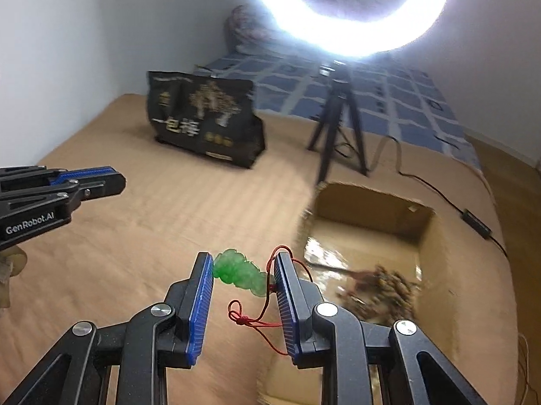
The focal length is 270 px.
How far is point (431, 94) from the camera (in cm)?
82.9
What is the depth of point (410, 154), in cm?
47.7
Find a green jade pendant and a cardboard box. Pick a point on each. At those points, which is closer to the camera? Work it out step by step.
Green jade pendant: at (239, 273), depth ≈ 11.5 cm
Cardboard box: at (433, 246), depth ≈ 26.0 cm
Comparison: 11.5 < 26.0
Closer to the camera: green jade pendant
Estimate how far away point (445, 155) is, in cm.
47.7
